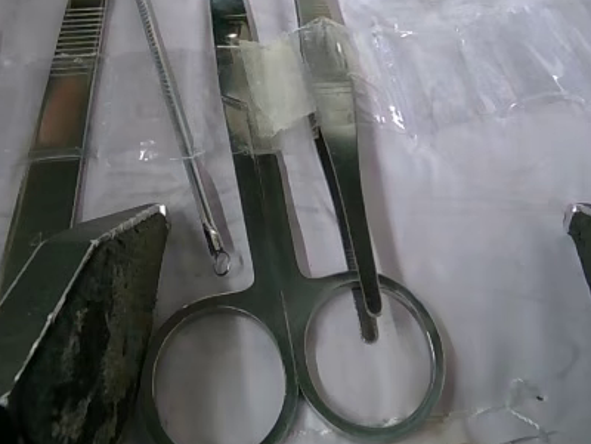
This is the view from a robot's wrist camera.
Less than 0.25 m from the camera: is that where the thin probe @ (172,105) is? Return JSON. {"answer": true}
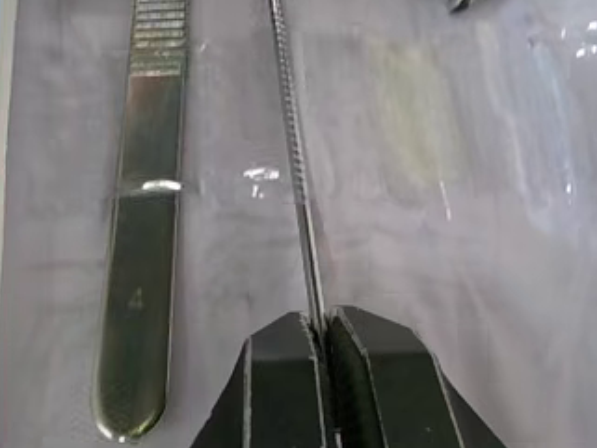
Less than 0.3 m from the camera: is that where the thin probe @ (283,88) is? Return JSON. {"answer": true}
